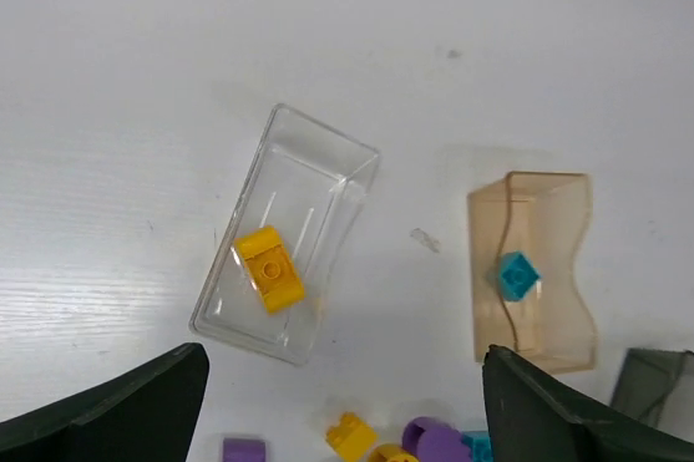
Q1. If the image were displayed upside down on a monitor, which of the teal brick seen at (479, 453) or the teal cube seen at (516, 274) would a viewer see further up the screen?
A1. the teal brick

Q2. If x-coordinates increased from the right edge toward the left edge, would the teal brick seen at (479, 453) have a lower x-coordinate than the small yellow brick seen at (351, 437)?
A2. yes

Q3. In a frame centered on the teal brick seen at (479, 453) with image x pointing right, is the x coordinate of the small yellow brick seen at (351, 437) negative or positive?
A3. negative

Q4. If someone viewed this photo upside down, would the teal brick seen at (479, 453) look lower than the teal cube seen at (516, 274) to them?
A4. no

